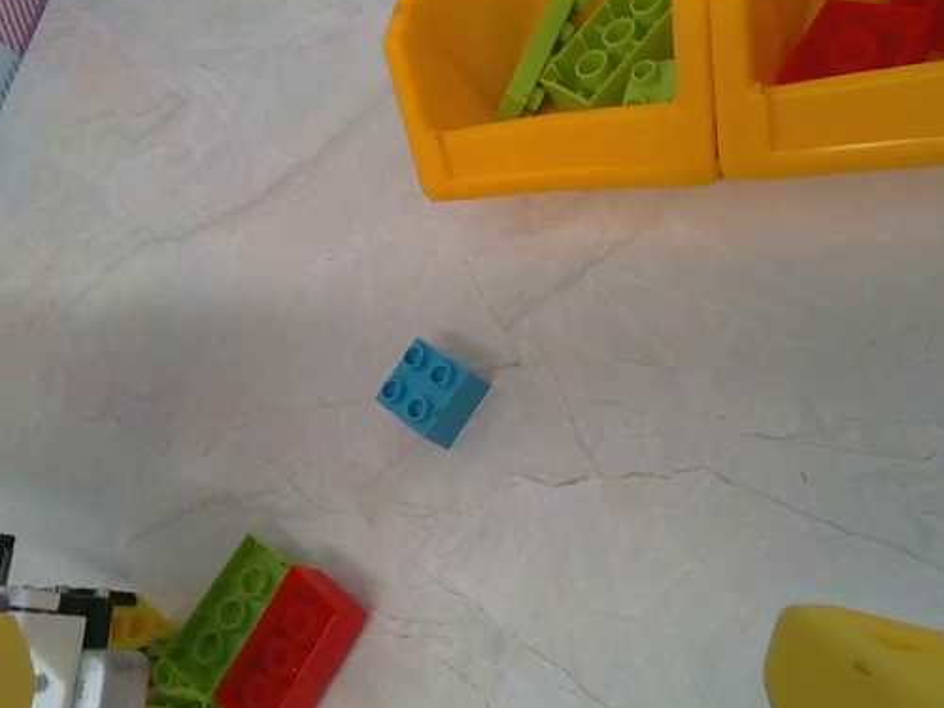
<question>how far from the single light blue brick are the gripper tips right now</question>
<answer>202 mm</answer>
